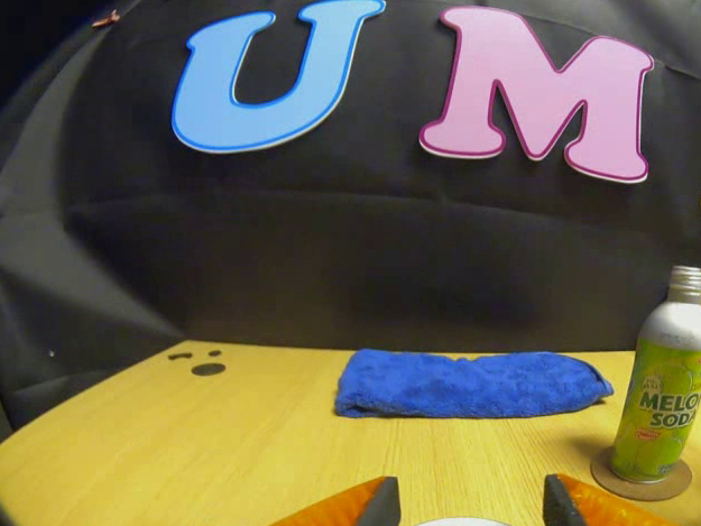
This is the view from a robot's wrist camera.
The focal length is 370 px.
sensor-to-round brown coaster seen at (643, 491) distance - 15 cm
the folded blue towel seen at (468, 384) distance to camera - 39 cm
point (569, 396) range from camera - 34 cm
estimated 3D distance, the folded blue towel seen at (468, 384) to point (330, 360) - 24 cm
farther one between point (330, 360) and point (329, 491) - Point (330, 360)
